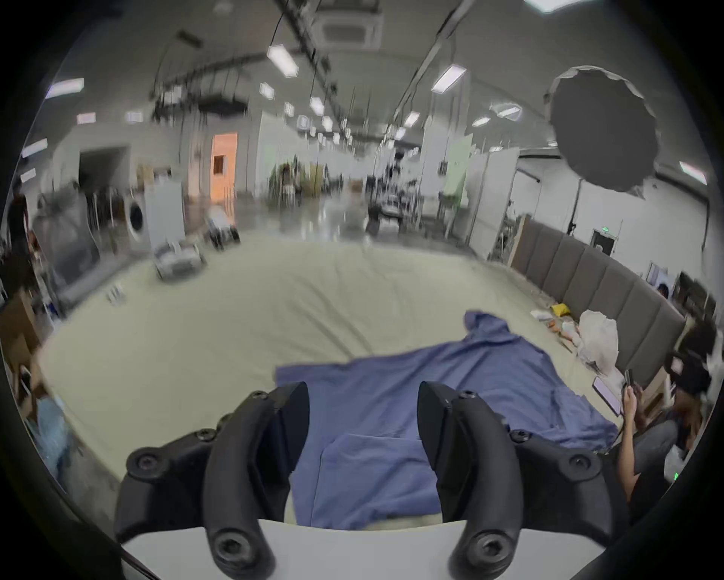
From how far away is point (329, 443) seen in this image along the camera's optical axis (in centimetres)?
24.4

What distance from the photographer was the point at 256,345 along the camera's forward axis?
15.01 inches

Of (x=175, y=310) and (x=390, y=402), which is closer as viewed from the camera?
(x=390, y=402)

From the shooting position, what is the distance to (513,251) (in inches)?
45.42

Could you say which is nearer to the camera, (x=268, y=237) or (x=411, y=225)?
(x=268, y=237)

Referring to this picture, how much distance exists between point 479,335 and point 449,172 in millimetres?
4444

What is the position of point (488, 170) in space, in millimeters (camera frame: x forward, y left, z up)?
(2732, -2044, 1943)

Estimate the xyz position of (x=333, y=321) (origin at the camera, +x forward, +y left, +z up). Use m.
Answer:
(0.492, 0.067, -0.071)

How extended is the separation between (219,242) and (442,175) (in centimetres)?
597.5

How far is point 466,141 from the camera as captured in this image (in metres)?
3.10

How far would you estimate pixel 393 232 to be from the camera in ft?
11.61

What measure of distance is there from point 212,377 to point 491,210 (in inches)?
137.19

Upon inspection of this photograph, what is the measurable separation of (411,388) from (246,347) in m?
0.32

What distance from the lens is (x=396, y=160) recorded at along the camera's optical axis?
11.875 feet

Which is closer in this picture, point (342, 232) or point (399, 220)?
point (342, 232)

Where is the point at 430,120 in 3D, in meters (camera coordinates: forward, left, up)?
(4.555, -1.898, 4.767)

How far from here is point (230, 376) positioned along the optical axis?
0.31 metres

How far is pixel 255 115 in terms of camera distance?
465.5 cm

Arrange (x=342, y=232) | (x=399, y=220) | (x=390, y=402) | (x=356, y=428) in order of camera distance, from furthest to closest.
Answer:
1. (x=399, y=220)
2. (x=342, y=232)
3. (x=390, y=402)
4. (x=356, y=428)

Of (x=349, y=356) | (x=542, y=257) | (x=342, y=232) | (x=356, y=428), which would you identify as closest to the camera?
(x=356, y=428)

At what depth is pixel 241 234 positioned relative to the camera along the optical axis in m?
1.00

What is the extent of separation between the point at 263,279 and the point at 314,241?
44.8 cm

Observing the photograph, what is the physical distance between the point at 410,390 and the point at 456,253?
10.482ft
